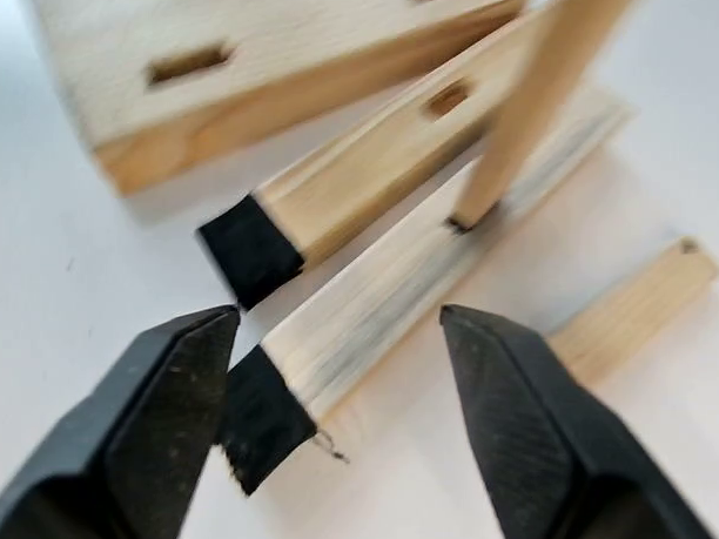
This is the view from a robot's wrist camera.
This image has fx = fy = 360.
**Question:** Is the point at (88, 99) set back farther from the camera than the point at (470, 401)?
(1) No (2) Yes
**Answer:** (2) Yes

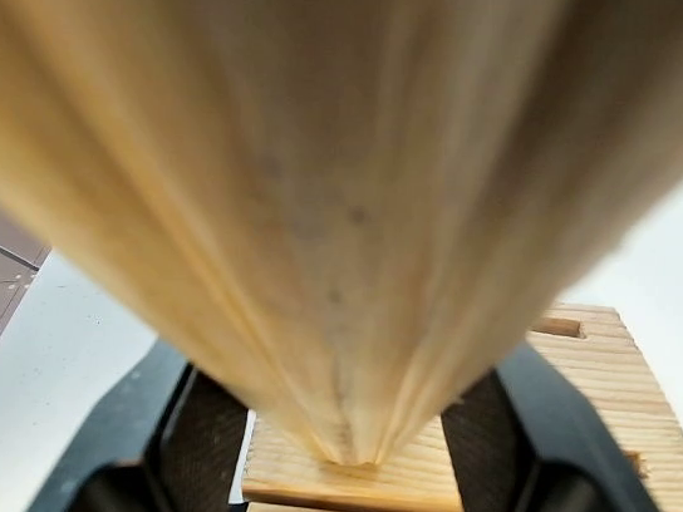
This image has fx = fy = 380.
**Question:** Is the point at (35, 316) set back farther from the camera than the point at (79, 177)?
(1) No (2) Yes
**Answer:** (2) Yes

